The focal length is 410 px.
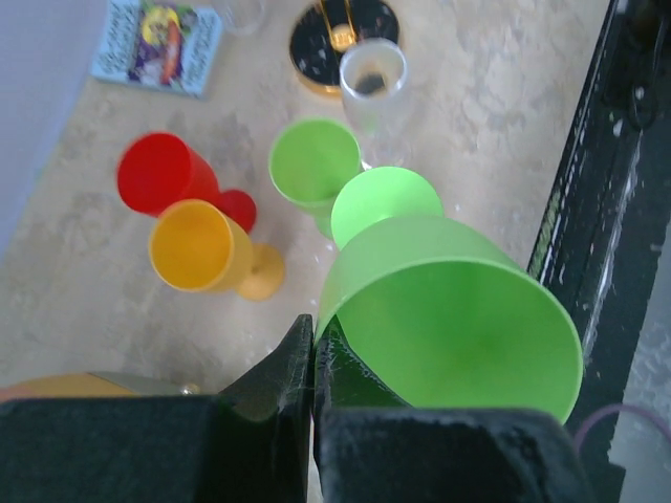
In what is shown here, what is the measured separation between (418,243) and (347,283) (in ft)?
0.083

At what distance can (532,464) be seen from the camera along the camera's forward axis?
0.098 feet

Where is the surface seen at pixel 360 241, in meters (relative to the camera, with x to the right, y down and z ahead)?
(0.007, -0.005, 0.155)

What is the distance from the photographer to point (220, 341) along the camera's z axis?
519mm

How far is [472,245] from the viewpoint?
122 mm

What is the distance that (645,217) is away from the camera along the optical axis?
456 millimetres

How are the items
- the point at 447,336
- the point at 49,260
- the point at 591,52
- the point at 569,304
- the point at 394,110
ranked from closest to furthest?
the point at 447,336
the point at 394,110
the point at 569,304
the point at 591,52
the point at 49,260

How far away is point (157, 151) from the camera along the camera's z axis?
414 mm

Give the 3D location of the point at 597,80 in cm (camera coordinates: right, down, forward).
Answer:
(31.8, -21.7, 50.0)

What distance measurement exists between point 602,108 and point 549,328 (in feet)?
1.587

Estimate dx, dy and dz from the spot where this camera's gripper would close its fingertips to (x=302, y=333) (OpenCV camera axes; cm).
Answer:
(-0.3, -0.2, -2.7)

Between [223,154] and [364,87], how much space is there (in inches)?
10.08

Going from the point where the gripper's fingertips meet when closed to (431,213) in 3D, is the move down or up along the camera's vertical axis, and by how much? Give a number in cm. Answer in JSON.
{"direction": "up", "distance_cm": 5.2}

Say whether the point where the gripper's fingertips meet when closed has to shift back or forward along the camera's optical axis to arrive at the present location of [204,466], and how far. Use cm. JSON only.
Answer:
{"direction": "back", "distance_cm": 11.5}

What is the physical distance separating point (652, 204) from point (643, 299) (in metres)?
0.109

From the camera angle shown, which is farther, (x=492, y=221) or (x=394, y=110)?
(x=492, y=221)

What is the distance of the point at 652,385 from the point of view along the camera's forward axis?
0.426 metres

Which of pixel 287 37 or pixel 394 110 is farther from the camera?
pixel 287 37

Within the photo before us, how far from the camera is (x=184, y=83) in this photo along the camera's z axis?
582 millimetres

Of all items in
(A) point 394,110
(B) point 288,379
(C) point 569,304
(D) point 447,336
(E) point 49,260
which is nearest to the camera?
(B) point 288,379

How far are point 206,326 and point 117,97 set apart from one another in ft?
1.262

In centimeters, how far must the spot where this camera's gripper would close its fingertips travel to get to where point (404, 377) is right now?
5.5

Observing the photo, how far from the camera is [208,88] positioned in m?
0.594

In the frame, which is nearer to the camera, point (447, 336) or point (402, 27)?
point (447, 336)

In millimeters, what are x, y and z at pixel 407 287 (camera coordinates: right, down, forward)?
(31, 15, 189)

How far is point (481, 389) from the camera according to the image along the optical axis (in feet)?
0.518

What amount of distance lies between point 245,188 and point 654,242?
0.497m
